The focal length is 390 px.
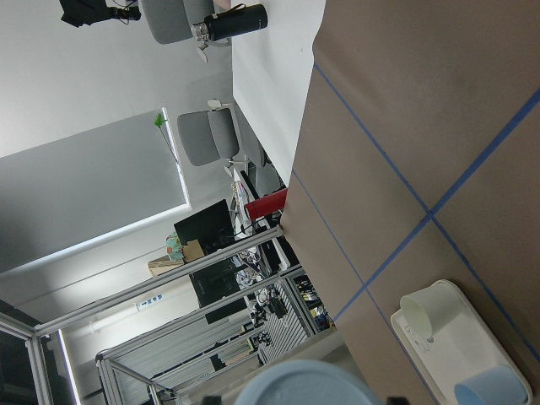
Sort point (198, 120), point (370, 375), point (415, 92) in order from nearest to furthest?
1. point (415, 92)
2. point (370, 375)
3. point (198, 120)

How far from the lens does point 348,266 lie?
41.98 inches

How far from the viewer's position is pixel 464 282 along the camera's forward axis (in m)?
0.645

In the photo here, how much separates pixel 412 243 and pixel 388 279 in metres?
0.168

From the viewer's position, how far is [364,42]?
65.2cm

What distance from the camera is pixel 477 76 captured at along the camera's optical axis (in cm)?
48.0

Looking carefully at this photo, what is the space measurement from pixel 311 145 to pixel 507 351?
0.602 metres

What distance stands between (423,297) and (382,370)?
56.9 centimetres

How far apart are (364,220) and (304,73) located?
1.575ft

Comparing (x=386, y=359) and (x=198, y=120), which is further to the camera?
(x=198, y=120)

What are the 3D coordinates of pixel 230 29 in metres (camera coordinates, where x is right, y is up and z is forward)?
(-0.121, 0.518, 1.173)

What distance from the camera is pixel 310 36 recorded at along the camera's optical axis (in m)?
1.009

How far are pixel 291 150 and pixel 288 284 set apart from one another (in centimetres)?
89.6

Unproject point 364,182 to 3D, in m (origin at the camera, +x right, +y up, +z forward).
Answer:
(0.197, 0.039, 0.825)

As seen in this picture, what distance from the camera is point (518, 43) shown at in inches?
16.48

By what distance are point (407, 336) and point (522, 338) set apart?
0.342 meters

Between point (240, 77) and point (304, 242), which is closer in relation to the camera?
point (304, 242)

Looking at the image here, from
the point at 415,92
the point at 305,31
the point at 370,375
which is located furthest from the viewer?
the point at 370,375

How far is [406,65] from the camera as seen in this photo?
58.4 cm

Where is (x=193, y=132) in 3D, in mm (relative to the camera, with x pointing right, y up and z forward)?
(-610, 546, 3076)

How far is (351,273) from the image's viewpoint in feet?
3.495

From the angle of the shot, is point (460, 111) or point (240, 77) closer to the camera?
point (460, 111)

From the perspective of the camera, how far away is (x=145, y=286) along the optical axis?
1368 millimetres
